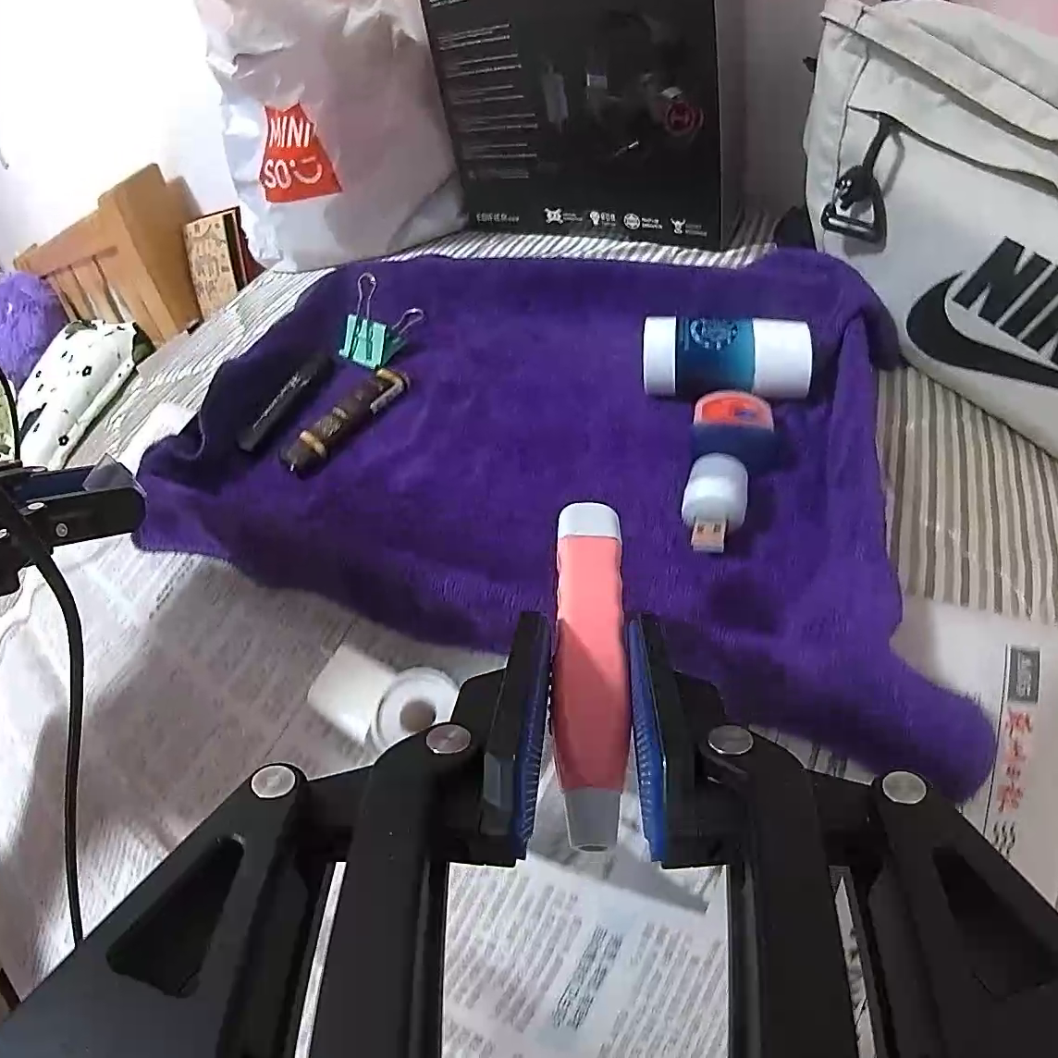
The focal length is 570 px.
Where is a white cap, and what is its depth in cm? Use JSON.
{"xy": [658, 329], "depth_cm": 24.4}
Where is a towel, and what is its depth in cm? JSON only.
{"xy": [426, 525], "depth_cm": 23.0}
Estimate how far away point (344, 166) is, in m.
0.34
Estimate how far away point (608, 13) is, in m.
0.26
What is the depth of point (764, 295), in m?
0.27
